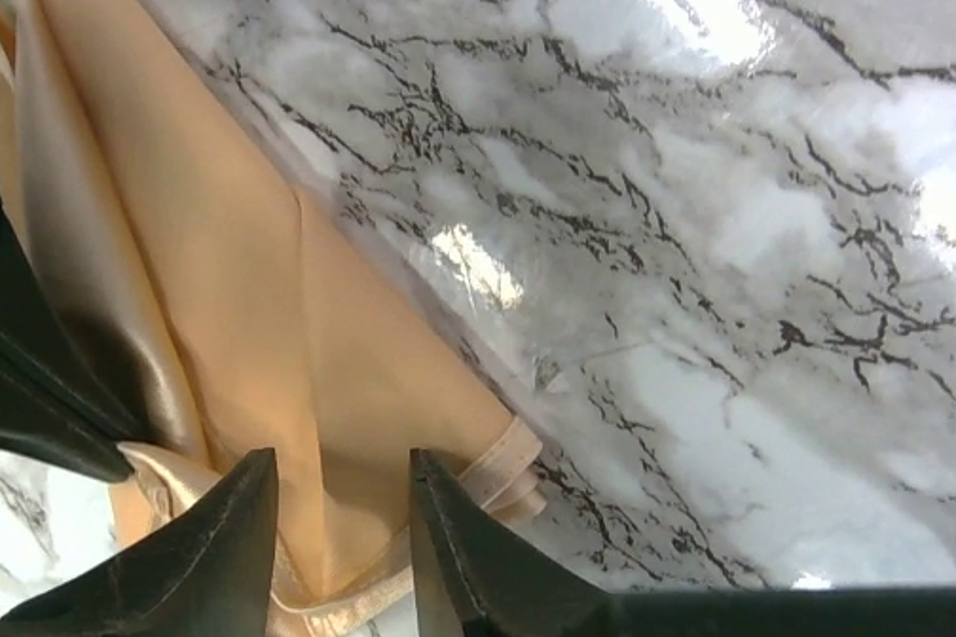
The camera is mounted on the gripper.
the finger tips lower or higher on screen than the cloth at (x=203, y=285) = lower
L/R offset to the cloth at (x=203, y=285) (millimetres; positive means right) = -33
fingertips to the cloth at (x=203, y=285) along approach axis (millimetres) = 46
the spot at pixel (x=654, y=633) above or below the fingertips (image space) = below
